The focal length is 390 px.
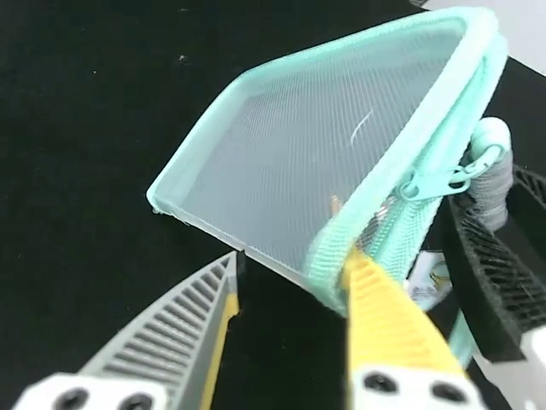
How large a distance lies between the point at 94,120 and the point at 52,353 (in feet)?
0.53

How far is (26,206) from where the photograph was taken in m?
0.26

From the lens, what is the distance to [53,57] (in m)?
0.28

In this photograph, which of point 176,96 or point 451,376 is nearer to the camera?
point 451,376

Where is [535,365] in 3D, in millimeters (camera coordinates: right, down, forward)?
(82, 50, 116)

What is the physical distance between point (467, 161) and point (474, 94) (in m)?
0.03

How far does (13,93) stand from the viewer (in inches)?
10.71

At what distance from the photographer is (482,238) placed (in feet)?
0.49

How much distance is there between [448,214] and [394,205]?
0.04 m

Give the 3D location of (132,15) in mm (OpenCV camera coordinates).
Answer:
(-107, -150, 317)

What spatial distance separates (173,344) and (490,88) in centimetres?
14.2

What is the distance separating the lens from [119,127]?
0.953 feet

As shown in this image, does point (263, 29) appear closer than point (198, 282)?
No

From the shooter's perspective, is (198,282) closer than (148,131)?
Yes

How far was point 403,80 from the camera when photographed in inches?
7.21

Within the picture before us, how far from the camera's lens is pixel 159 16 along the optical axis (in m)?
0.33

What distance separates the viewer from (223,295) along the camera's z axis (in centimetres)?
11.3
